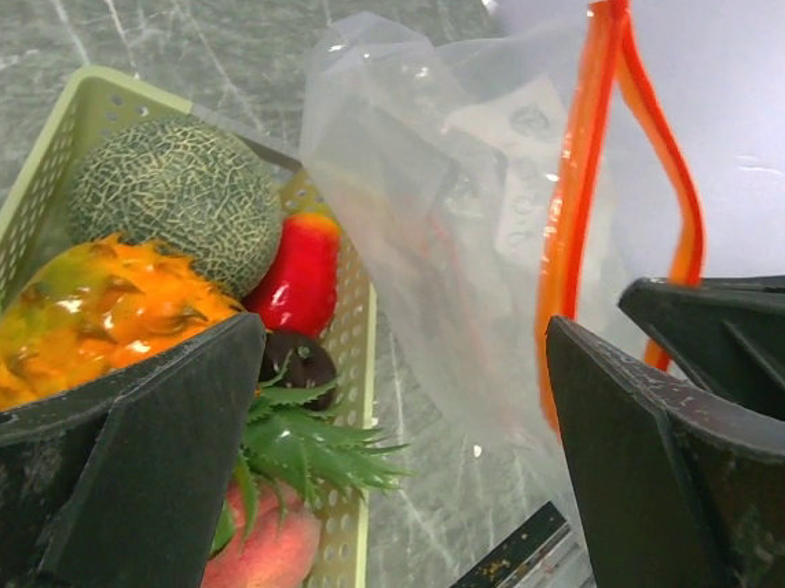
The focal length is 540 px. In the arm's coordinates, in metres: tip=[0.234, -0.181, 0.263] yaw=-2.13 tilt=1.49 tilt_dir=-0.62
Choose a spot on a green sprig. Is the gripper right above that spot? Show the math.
Green sprig: at (308, 437)
Going straight down, the gripper lands at: (168, 485)
Error right in the picture ≈ 0.029 m
Error up in the picture ≈ 0.005 m
Picture right, in the arm's axes = (cos(yaw), sin(yaw)) = (cos(-2.13), sin(-2.13)) = (-0.531, -0.848)
Picture up, in the arm's axes = (-sin(yaw), cos(yaw)) = (0.848, -0.531)
Move = error right × picture right + error up × picture up = 0.029 × (-0.531, -0.848) + 0.005 × (0.848, -0.531) = (-0.011, -0.027) m
New position = tip + move = (0.234, -0.181) + (-0.011, -0.027) = (0.223, -0.208) m
Distance to move = √((-0.011)² + (-0.027)²) = 0.029 m
Lined up (within 0.02 m)? 0.029 ≥ 0.02, so no
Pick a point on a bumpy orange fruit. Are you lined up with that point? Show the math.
Bumpy orange fruit: at (95, 320)
Going straight down, the gripper lands at: (168, 485)
Error right in the picture ≈ -0.073 m
Error up in the picture ≈ 0.025 m
Picture right, in the arm's axes = (cos(yaw), sin(yaw)) = (cos(-2.13), sin(-2.13)) = (-0.531, -0.848)
Picture up, in the arm's axes = (-sin(yaw), cos(yaw)) = (0.848, -0.531)
Move = error right × picture right + error up × picture up = -0.073 × (-0.531, -0.848) + 0.025 × (0.848, -0.531) = (0.060, 0.049) m
New position = tip + move = (0.234, -0.181) + (0.060, 0.049) = (0.294, -0.132) m
Distance to move = √(0.060² + 0.049²) = 0.077 m
Lined up (within 0.02 m)? 0.077 ≥ 0.02, so no
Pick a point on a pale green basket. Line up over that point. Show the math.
Pale green basket: at (33, 204)
Going straight down, the gripper lands at: (168, 485)
Error right in the picture ≈ -0.119 m
Error up in the picture ≈ 0.118 m
Picture right, in the arm's axes = (cos(yaw), sin(yaw)) = (cos(-2.13), sin(-2.13)) = (-0.531, -0.848)
Picture up, in the arm's axes = (-sin(yaw), cos(yaw)) = (0.848, -0.531)
Move = error right × picture right + error up × picture up = -0.119 × (-0.531, -0.848) + 0.118 × (0.848, -0.531) = (0.163, 0.038) m
New position = tip + move = (0.234, -0.181) + (0.163, 0.038) = (0.397, -0.143) m
Distance to move = √(0.163² + 0.038²) = 0.167 m
Lined up before moving (within 0.02 m)? 0.167 ≥ 0.02, so no
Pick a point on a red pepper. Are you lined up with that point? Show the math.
Red pepper: at (299, 279)
Going straight down, the gripper lands at: (168, 485)
Error right in the picture ≈ 0.036 m
Error up in the picture ≈ 0.126 m
Picture right, in the arm's axes = (cos(yaw), sin(yaw)) = (cos(-2.13), sin(-2.13)) = (-0.531, -0.848)
Picture up, in the arm's axes = (-sin(yaw), cos(yaw)) = (0.848, -0.531)
Move = error right × picture right + error up × picture up = 0.036 × (-0.531, -0.848) + 0.126 × (0.848, -0.531) = (0.088, -0.097) m
New position = tip + move = (0.234, -0.181) + (0.088, -0.097) = (0.322, -0.278) m
Distance to move = √(0.088² + (-0.097)²) = 0.131 m
Lined up (within 0.02 m)? 0.131 ≥ 0.02, so no
